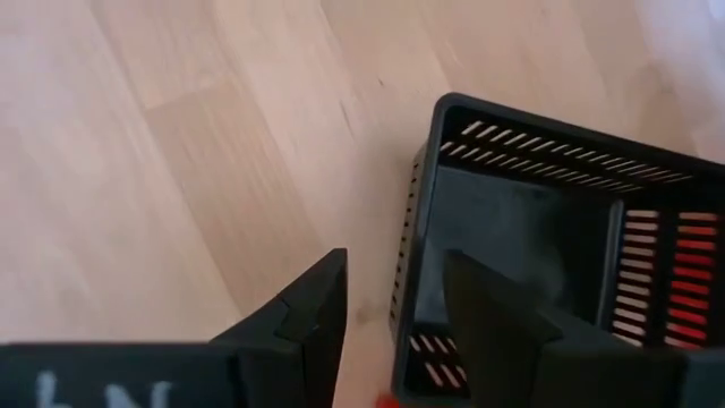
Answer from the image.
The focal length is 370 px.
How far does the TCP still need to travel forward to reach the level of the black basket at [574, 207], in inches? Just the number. 4
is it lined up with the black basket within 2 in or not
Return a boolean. false
